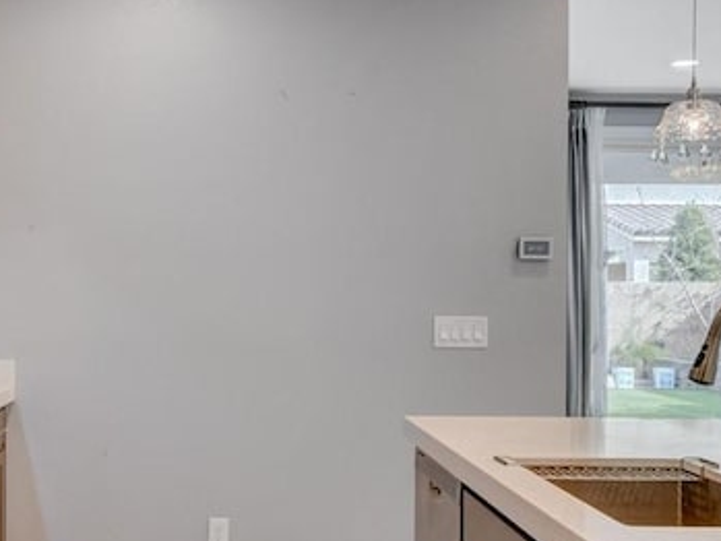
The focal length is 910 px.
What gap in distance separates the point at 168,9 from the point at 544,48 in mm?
1523

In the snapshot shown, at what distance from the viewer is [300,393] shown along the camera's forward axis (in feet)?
12.0

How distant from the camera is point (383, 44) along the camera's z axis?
12.3 feet

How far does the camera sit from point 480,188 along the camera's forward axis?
3.78 meters

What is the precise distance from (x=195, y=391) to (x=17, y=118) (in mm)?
1304

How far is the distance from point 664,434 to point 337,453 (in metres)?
1.49

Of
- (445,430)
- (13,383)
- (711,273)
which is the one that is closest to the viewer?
(445,430)

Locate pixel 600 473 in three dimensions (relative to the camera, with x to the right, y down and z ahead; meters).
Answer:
(0.53, 0.46, 2.12)

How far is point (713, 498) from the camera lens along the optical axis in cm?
201

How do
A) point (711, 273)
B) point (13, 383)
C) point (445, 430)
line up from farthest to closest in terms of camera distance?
point (711, 273) > point (13, 383) > point (445, 430)

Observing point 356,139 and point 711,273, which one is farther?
point 711,273

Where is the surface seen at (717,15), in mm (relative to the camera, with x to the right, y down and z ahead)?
(1786, -1289, 4911)

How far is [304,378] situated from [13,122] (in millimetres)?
1556

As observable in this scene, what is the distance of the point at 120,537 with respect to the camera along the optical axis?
354 centimetres

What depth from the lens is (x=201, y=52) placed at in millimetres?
3631

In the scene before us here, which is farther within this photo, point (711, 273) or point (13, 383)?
point (711, 273)

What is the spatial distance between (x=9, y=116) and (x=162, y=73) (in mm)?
636

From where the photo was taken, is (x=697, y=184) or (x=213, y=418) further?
(x=697, y=184)

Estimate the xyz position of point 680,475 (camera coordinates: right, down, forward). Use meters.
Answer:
(0.70, 0.45, 2.11)

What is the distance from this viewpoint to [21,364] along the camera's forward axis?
3496 mm

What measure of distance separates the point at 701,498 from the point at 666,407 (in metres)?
5.09

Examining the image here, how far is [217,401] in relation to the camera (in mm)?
3618

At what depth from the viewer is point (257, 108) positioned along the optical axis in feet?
12.0
